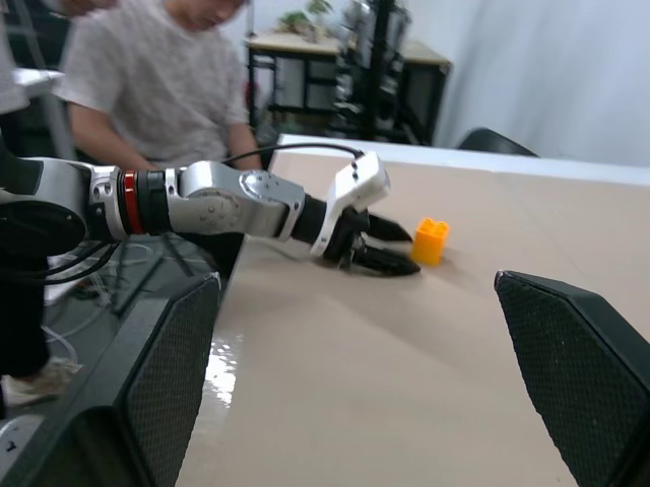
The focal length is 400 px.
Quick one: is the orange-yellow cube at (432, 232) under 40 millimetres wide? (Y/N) Y
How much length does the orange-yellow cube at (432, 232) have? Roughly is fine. roughly 46 millimetres
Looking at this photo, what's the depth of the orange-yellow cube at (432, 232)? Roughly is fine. roughly 421 millimetres
